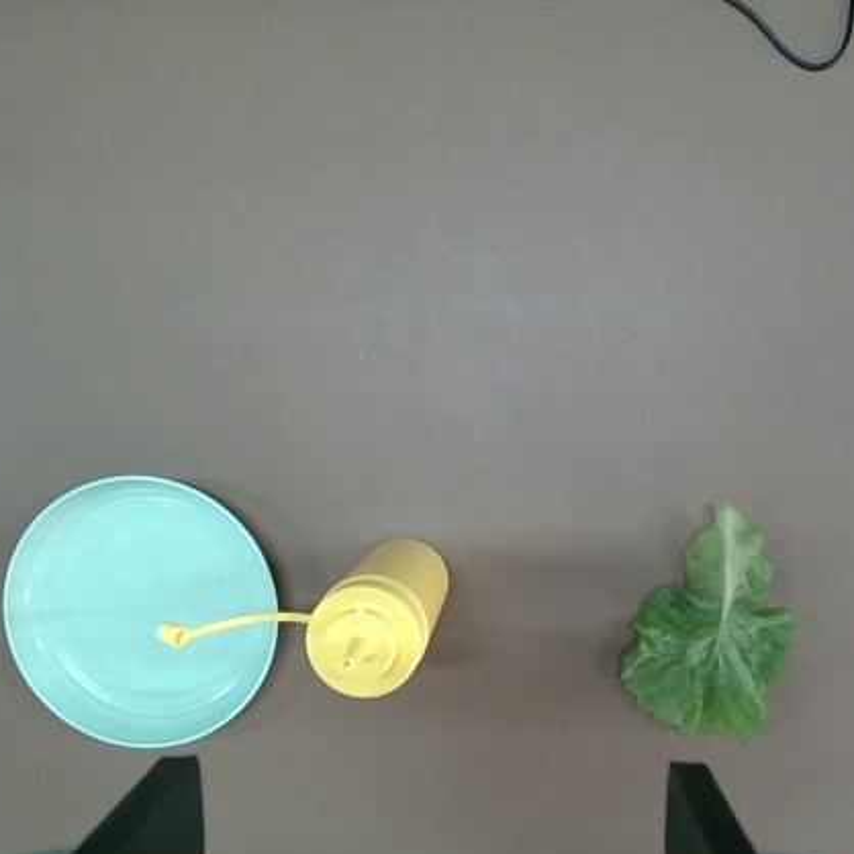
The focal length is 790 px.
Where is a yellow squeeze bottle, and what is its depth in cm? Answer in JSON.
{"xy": [370, 628], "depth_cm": 40.6}
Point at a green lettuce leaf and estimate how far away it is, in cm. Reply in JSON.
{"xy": [701, 662], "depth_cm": 56.4}
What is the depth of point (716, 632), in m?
0.559
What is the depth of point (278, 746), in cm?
59.5
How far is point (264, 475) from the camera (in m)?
0.575
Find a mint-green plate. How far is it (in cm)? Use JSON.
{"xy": [133, 552], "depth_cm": 57.4}
